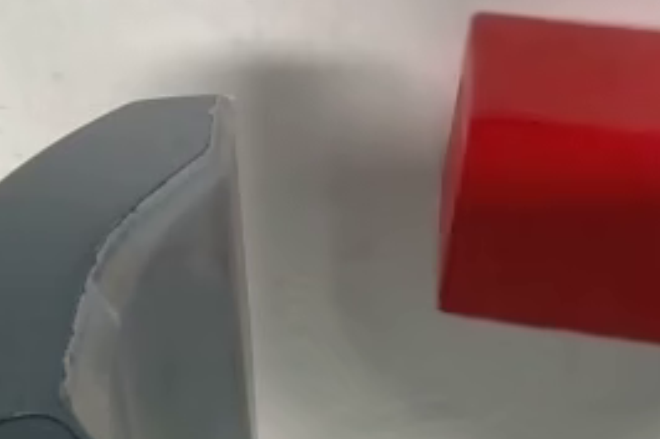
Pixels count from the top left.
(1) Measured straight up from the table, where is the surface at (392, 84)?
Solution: Roughly 0 mm
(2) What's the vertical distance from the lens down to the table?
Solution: Roughly 173 mm
